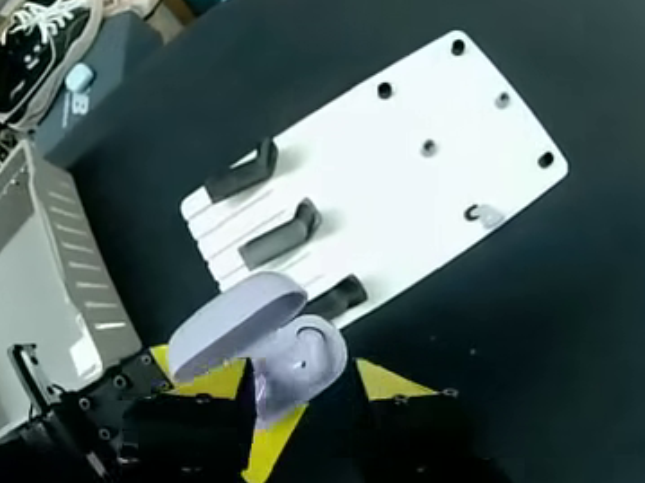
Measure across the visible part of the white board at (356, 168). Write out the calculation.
Real span ≈ 15.9 cm
Edges: (318, 109), (426, 274)
Span in the image = √((426 - 318)² + (274 - 109)²) = 197 px
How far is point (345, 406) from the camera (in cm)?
27.5
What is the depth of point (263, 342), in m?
0.111
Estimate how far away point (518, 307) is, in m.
0.258
